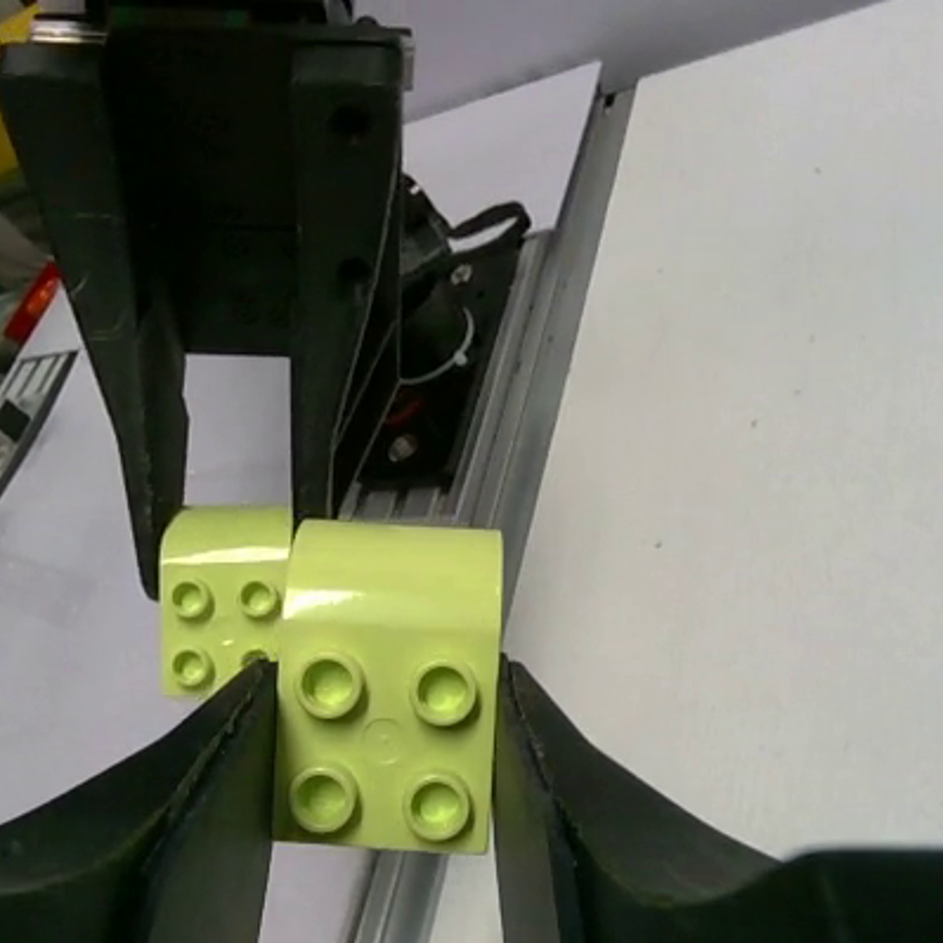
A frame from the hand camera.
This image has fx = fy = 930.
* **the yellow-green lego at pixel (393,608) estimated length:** 48 millimeters.
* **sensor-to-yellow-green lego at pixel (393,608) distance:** 133 millimeters.
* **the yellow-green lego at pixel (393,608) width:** 31 millimeters.
